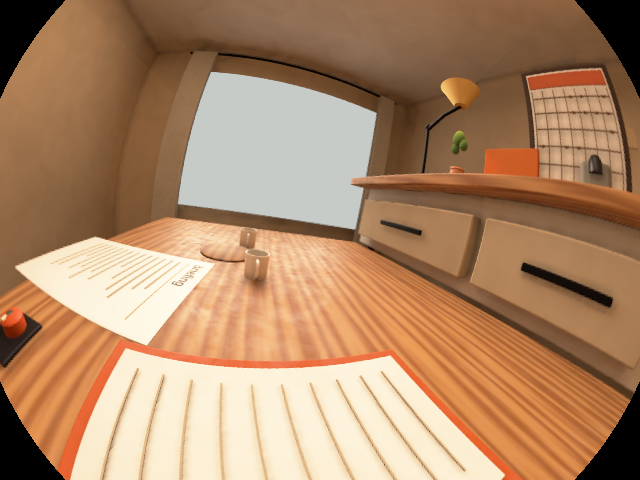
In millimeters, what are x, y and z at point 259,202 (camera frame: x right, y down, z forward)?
(-725, -449, 2429)

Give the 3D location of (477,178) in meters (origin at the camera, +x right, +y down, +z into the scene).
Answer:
(0.714, -0.279, 0.742)

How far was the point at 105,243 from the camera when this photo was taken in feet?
1.91

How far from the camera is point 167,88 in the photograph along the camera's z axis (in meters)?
1.77

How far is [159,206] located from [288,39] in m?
2.51

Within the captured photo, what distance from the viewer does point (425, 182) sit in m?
1.07

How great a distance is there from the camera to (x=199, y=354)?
30.2cm

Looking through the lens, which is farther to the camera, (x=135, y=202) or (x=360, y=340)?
(x=135, y=202)

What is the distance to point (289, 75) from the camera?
224.7cm

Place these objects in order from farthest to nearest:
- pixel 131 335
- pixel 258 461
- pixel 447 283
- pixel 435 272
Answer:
pixel 435 272 → pixel 447 283 → pixel 131 335 → pixel 258 461

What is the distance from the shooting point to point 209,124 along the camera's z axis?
2011 millimetres

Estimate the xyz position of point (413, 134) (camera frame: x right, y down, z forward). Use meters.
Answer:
(1.436, -1.620, 2.741)

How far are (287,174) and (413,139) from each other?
1982mm

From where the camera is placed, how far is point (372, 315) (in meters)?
0.60

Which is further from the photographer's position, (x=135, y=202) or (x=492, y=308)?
(x=135, y=202)

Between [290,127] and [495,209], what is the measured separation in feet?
7.63

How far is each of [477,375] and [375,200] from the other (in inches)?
59.47

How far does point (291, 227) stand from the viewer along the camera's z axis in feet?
9.06

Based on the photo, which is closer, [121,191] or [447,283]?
[447,283]

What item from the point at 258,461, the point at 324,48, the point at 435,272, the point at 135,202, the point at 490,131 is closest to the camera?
the point at 258,461

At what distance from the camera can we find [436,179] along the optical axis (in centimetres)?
99.1

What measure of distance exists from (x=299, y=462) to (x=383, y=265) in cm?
120.0

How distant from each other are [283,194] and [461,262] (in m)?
2.09
